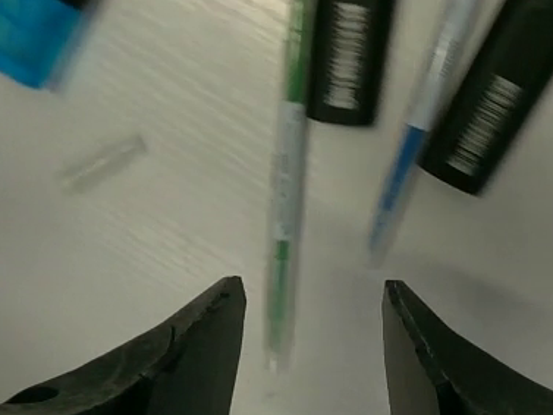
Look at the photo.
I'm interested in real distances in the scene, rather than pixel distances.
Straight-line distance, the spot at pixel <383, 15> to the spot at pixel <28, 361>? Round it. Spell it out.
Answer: nineteen centimetres
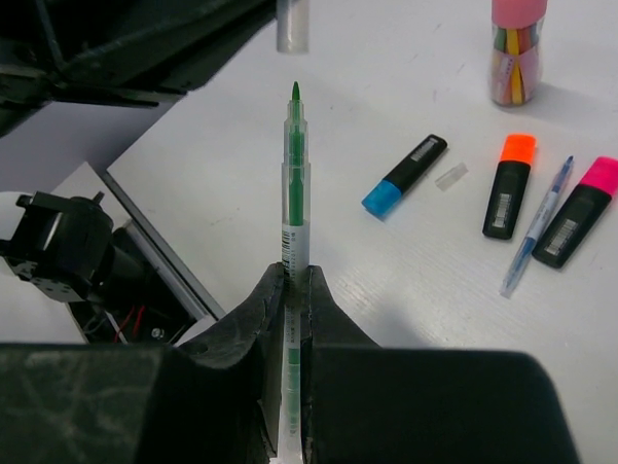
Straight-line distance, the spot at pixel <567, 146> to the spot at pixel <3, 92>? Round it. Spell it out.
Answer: forty-one centimetres
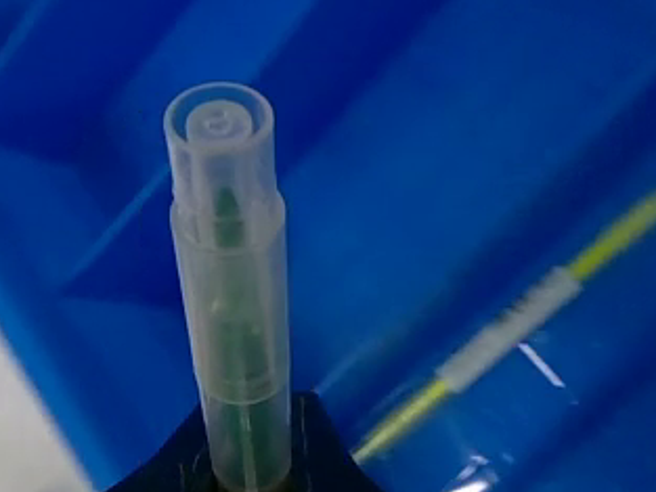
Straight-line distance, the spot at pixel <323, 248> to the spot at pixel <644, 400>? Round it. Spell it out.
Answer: eleven centimetres
